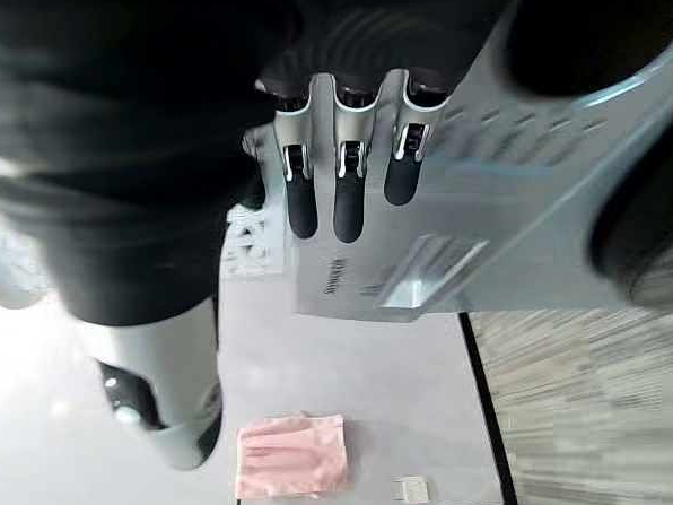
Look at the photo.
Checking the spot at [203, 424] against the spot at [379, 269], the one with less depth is the spot at [203, 424].
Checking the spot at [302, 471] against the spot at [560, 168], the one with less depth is the spot at [560, 168].
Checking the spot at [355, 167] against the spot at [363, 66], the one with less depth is the spot at [363, 66].
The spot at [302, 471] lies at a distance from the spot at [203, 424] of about 45 in.
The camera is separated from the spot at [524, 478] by 44 in.
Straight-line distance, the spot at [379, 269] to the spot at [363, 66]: 8 in.
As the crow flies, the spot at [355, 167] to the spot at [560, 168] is 5 in.
